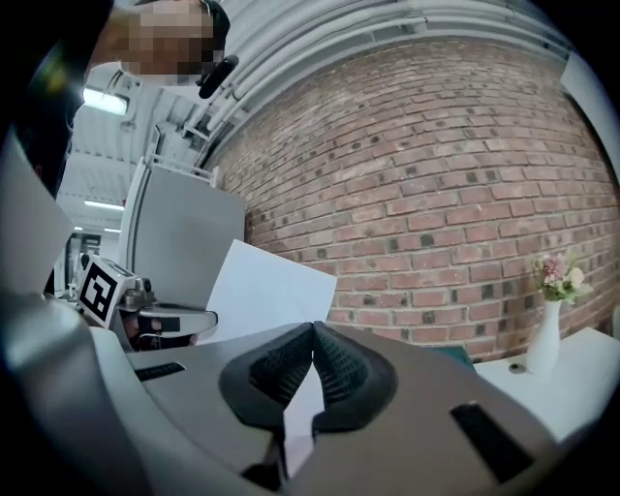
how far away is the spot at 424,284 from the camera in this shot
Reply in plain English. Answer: Approximately 0.383 metres.
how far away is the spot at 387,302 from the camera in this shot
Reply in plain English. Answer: Approximately 0.436 metres.
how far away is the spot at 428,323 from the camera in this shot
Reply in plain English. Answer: Approximately 0.361 metres.
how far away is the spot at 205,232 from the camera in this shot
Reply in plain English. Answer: Approximately 0.579 metres.
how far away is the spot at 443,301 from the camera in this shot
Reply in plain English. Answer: Approximately 0.346 metres.
